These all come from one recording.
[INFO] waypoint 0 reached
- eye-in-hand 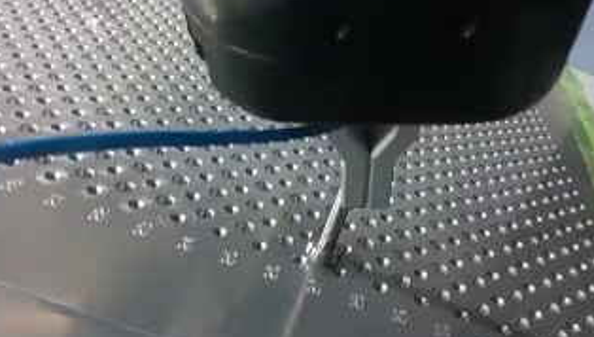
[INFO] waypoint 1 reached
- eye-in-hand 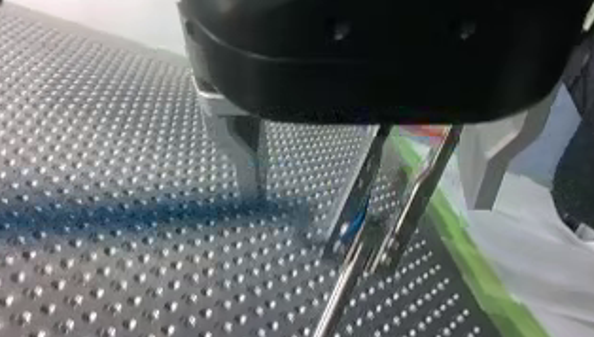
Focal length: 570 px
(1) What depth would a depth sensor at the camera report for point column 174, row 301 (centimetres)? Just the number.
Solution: 33.1
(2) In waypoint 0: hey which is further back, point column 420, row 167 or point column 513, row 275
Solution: point column 420, row 167
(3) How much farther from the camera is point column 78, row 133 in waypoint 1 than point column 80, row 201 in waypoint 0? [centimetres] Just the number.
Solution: 22.3
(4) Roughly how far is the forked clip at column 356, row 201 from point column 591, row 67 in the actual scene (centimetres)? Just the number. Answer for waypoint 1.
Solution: 117.5
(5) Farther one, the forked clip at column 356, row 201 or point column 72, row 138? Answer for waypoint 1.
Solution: point column 72, row 138
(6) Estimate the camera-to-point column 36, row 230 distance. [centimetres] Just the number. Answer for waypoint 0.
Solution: 23.9
